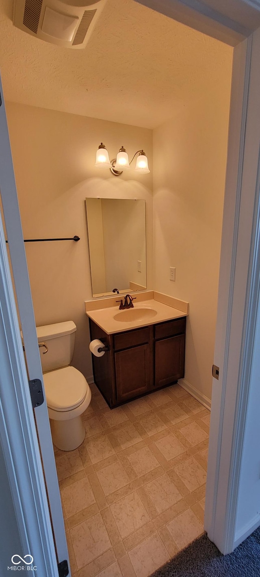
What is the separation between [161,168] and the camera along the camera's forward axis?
7.22 ft

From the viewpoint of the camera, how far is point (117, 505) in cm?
135

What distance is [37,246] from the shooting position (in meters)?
1.95

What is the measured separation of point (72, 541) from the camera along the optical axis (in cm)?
120

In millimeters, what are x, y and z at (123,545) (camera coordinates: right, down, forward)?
(-33, 1284, 1173)

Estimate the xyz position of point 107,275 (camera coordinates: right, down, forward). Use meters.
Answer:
(-0.22, -0.13, 2.30)

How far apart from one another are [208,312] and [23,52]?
1.97m

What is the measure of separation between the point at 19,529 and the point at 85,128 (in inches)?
93.4

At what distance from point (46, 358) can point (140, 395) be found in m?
0.93

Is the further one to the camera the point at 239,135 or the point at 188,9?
the point at 239,135

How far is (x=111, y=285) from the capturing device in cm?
234

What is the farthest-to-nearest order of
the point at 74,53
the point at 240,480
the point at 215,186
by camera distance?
the point at 215,186 > the point at 74,53 > the point at 240,480

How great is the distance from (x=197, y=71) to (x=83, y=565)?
269 centimetres

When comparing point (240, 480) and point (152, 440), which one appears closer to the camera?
point (240, 480)

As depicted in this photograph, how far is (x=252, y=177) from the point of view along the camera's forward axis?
762 millimetres

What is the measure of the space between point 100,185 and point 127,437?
2.10 m

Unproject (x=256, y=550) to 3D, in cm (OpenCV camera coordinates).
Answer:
(61, 127, 113)

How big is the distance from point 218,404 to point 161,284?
1529 millimetres

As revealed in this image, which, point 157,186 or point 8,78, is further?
point 157,186

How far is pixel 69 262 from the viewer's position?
210 cm

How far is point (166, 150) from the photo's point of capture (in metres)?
2.11

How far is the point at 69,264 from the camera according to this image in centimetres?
210

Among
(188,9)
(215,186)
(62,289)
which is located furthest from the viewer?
(62,289)
